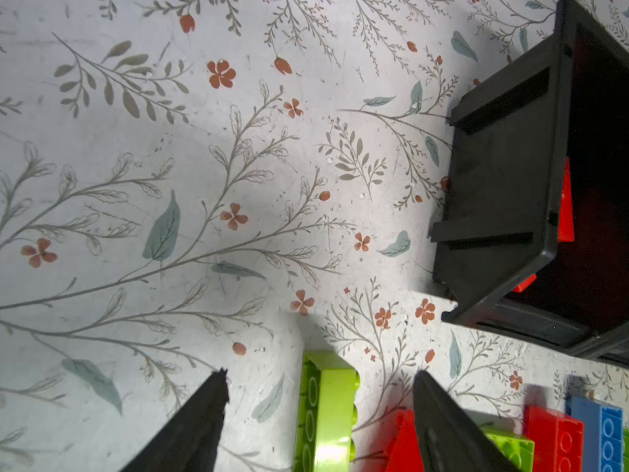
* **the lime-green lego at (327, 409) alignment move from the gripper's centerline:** 0.2in to the right, 1.4in down.
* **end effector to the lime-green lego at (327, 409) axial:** 0.6in.
